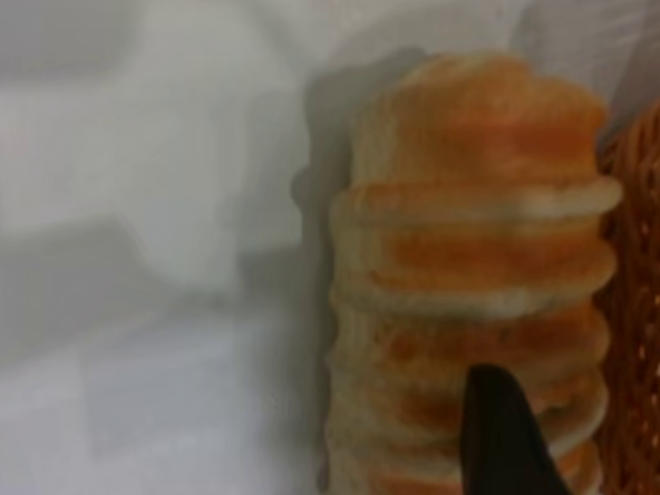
The bread at pixel (474, 264) sits 0.13m from the camera.
The bread at pixel (474, 264) and point (19, 2) sit about 0.09m from each other.
Point (241, 418) lies at roughly 0.15m from the camera.
Taking depth into account, point (271, 478) and point (289, 118) are 0.08m apart.
